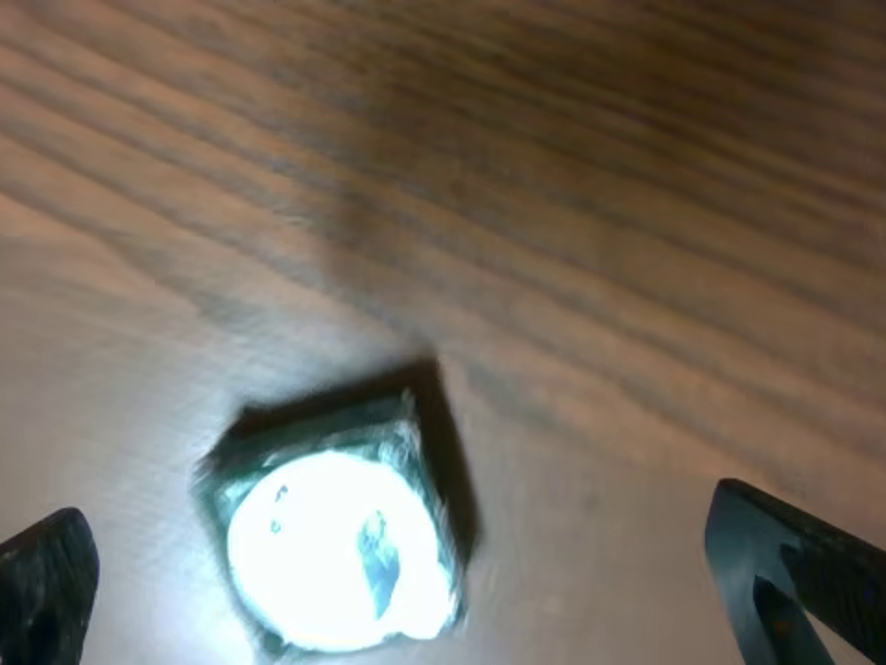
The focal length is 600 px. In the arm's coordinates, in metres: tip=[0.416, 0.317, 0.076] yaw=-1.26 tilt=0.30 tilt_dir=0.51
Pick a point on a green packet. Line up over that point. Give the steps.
Green packet: pixel (314, 488)
Spot straight below the gripper: (400, 434)
Error right in the picture: about -0.022 m
Error up in the picture: about -0.014 m
Picture right, in the arm's axes = (cos(yaw), sin(yaw)) = (cos(-1.26), sin(-1.26)) = (0.306, -0.952)
Picture up, in the arm's axes = (-sin(yaw), cos(yaw)) = (0.952, 0.306)
Move = error right * picture right + error up * picture up = -0.022 * (0.306, -0.952) + (-0.014) * (0.952, 0.306) = (-0.020, 0.017) m
Target = tip + move = (0.416, 0.317) + (-0.020, 0.017) = (0.396, 0.334) m
Distance to move = sqrt((-0.020)^2 + 0.017^2) = 0.026 m
Already lined up (within 0.02 m)? 0.026 >= 0.02, so no
